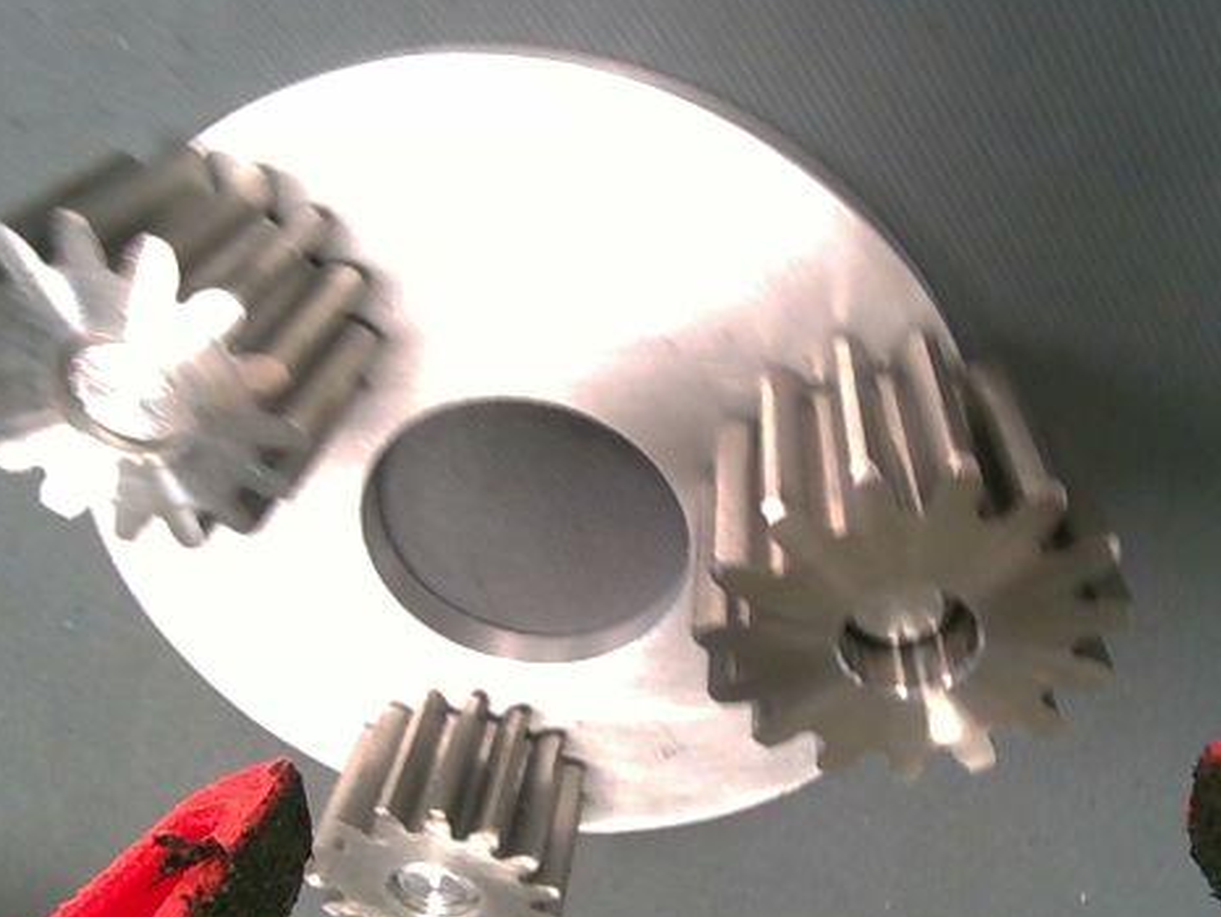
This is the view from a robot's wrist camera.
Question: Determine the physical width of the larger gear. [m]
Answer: Approximately 0.047 m.

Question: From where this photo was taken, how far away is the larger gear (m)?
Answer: Approximately 0.112 m.

